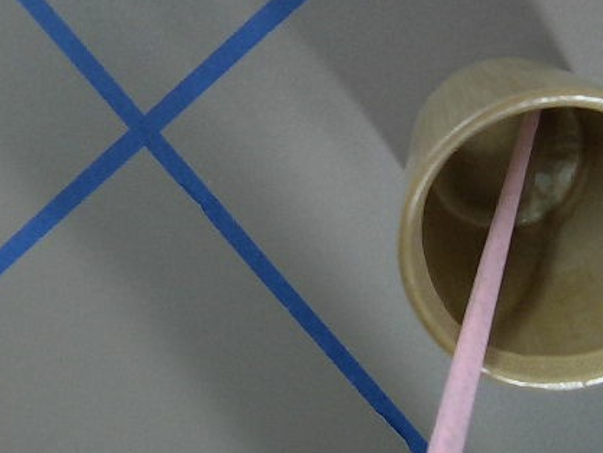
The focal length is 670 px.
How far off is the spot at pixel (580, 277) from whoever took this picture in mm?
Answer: 222 millimetres.
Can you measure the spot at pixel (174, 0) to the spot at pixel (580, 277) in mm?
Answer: 201 millimetres.
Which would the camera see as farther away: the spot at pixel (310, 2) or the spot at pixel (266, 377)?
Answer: The spot at pixel (266, 377).
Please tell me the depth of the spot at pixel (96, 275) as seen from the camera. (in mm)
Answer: 341 millimetres.
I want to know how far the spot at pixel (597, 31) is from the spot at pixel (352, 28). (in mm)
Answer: 101 millimetres.
